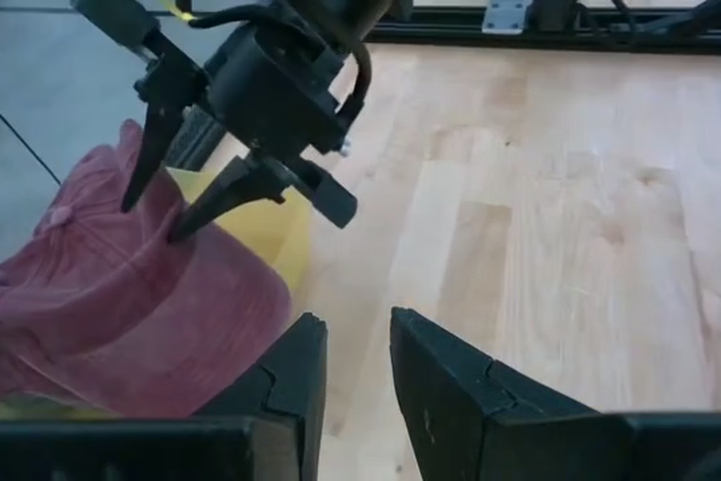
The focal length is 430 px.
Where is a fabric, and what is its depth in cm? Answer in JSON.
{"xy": [118, 321], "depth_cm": 26.9}
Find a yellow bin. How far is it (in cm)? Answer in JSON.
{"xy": [270, 226], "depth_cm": 39.5}
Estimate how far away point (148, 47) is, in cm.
21.8
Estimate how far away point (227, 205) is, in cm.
26.0
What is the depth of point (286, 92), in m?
0.201
